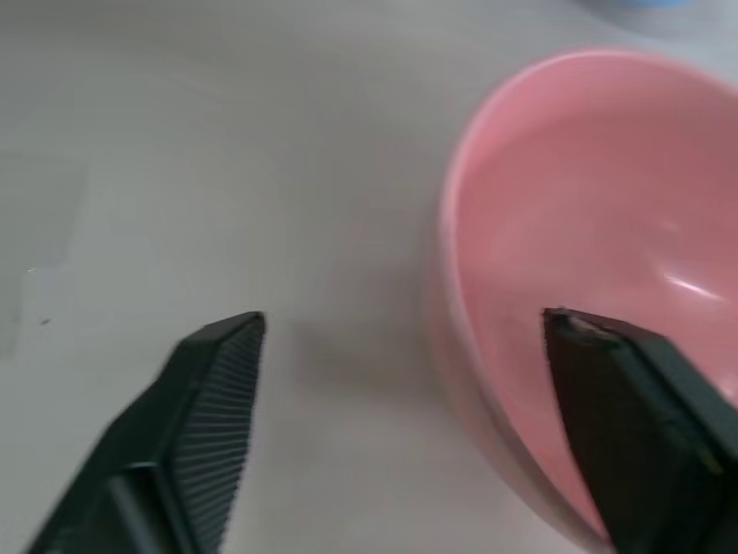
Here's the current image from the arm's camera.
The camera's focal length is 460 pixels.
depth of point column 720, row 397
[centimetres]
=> About 6.1 cm.
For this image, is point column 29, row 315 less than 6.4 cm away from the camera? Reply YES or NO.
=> NO.
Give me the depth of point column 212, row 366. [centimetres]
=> It's roughly 7.2 cm from the lens.
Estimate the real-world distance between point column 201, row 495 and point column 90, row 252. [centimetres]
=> Around 8.4 cm.
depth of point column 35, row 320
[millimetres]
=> Estimated at 112 mm.
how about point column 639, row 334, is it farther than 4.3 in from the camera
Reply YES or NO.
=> NO.
